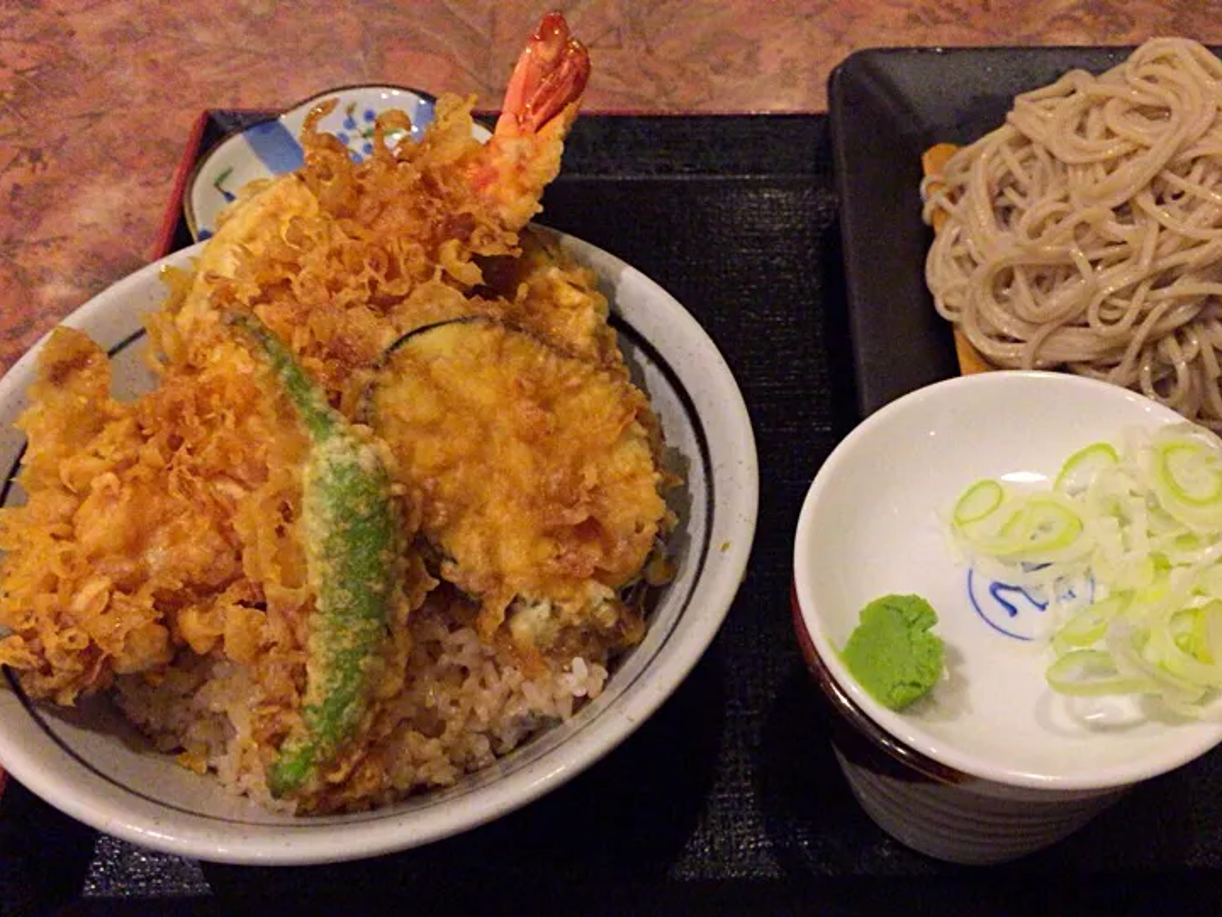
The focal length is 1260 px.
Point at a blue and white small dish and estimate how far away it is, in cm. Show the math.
Position in the image: (287, 153)
Edges: (182, 197), (423, 92)
Span in the image = √((423 − 182)² + (197 − 92)²) = 263 px
Actual span ≈ 7.4 cm
Depth = focal length × actual span ÷ span in the image = 1260 × 7.4 ÷ 263 = 35.5 cm
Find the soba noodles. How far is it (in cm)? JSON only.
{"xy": [1188, 248], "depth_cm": 32.6}
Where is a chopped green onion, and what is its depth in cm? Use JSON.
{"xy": [1136, 564], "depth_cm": 21.7}
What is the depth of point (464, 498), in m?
0.218
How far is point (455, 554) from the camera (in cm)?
21.6
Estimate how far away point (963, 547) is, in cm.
23.5
